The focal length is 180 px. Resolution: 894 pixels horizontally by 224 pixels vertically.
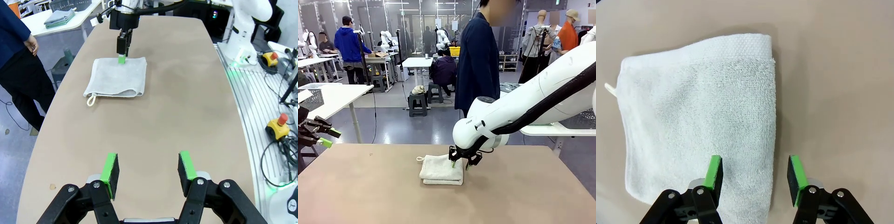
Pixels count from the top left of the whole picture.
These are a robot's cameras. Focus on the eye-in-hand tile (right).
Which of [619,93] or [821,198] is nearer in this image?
[821,198]

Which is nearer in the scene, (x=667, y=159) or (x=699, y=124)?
(x=699, y=124)

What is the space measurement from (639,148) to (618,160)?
0.098 metres

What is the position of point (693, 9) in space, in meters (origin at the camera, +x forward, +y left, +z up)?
(0.163, 0.052, 0.103)

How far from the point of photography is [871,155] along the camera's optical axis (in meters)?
0.146

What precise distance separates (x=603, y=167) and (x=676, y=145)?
0.771 feet

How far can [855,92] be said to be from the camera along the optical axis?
0.140 m

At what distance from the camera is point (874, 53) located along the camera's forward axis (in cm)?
12.7

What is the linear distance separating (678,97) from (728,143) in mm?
65

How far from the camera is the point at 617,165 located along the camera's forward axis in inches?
10.01

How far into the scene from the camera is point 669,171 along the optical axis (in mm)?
194

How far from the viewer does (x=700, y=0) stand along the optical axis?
159 mm

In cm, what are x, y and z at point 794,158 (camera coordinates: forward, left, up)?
(12.9, -3.6, -3.4)

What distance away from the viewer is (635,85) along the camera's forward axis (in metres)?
0.185

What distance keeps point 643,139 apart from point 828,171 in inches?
8.20

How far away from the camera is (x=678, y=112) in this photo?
0.174m

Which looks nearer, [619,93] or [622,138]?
[619,93]
